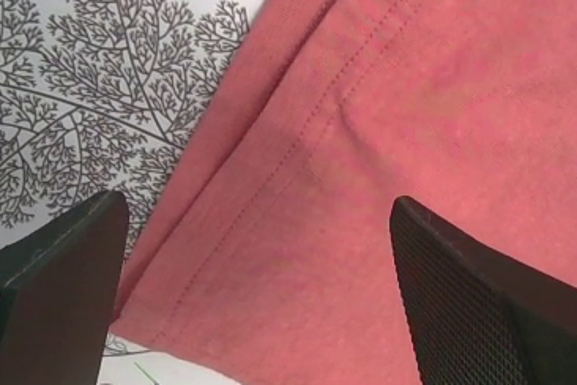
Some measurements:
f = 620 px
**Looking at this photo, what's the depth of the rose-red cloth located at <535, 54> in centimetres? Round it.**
About 19 cm

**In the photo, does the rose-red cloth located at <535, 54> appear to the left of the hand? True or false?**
False

